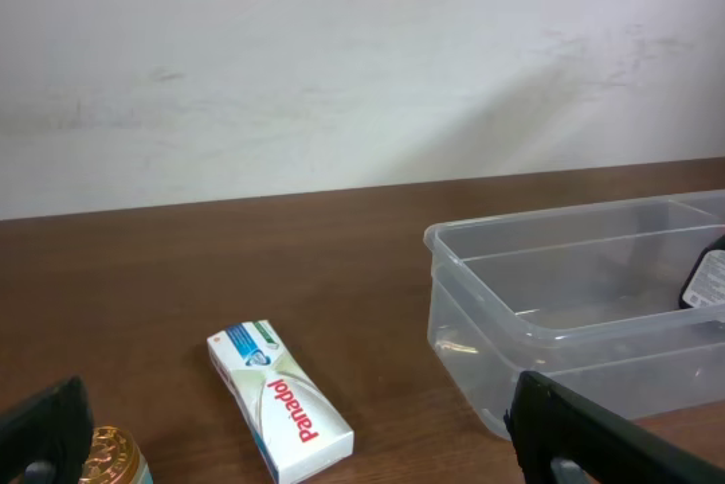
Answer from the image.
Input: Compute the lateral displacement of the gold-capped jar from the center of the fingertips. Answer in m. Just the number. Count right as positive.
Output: -0.092
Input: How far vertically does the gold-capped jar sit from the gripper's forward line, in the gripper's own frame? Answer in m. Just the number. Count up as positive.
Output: -0.117
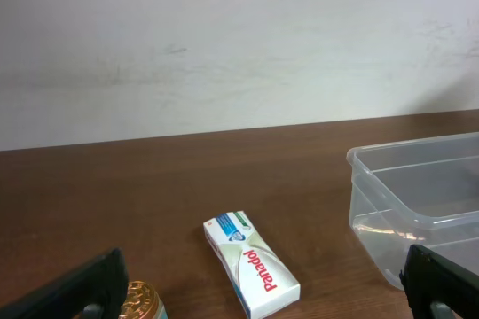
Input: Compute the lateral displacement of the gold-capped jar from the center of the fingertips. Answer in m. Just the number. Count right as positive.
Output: -0.090
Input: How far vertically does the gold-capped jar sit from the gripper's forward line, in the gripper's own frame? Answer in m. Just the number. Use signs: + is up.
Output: -0.117
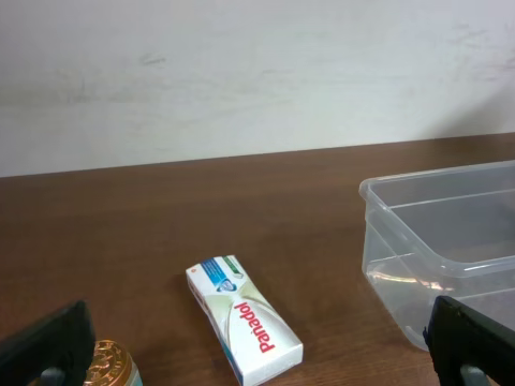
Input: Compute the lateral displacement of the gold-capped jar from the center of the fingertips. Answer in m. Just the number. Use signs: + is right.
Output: -0.090
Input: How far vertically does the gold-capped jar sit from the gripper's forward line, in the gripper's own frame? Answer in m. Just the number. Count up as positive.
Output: -0.117
